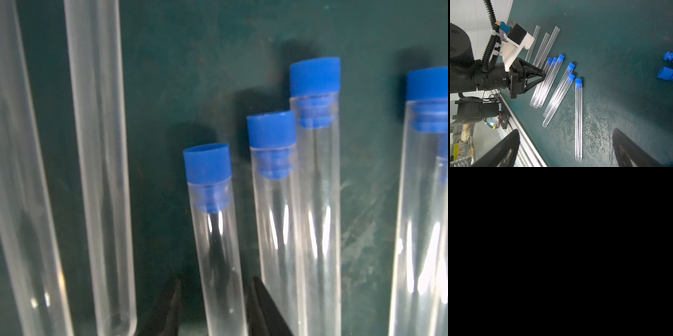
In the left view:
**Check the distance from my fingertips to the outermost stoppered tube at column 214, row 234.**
1.1 inches from the fingertips.

